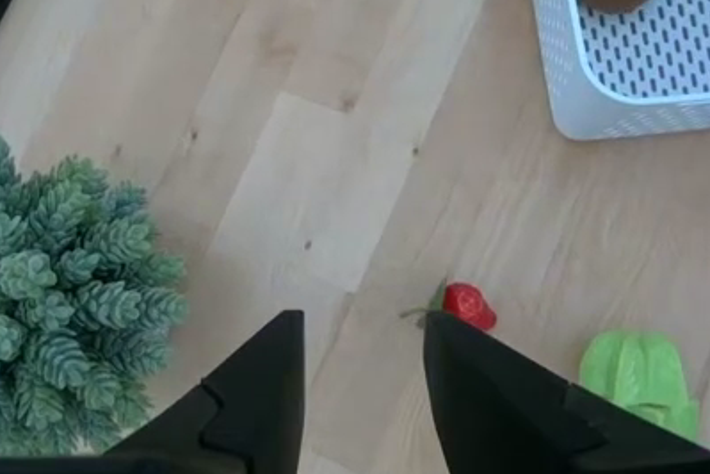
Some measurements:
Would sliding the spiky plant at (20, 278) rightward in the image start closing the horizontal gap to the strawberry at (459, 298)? yes
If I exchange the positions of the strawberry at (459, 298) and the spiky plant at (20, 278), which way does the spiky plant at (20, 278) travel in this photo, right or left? right
